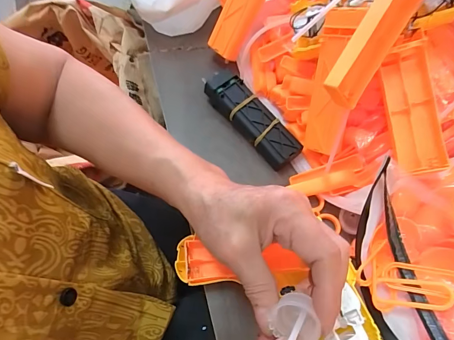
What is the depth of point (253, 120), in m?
0.301
